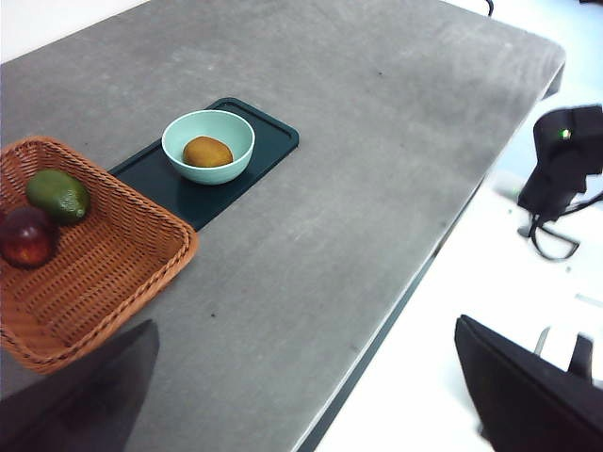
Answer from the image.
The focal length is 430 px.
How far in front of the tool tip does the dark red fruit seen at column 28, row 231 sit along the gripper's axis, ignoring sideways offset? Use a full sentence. The forward distance from the fingertips along the approach axis to the dark red fruit seen at column 28, row 231 is 31.7 centimetres.
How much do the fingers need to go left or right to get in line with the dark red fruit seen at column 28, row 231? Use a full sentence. Centering the tool tip on the dark red fruit seen at column 28, row 231 calls for a sideways translation of 29.6 centimetres left.
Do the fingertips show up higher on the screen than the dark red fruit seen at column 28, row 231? No.
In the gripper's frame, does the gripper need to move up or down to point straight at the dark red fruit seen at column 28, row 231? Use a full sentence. In the gripper's frame, the vertical direction toward the dark red fruit seen at column 28, row 231 is down.
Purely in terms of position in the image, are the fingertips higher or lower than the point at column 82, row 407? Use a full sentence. In the image, the fingertips appear higher than the point at column 82, row 407.
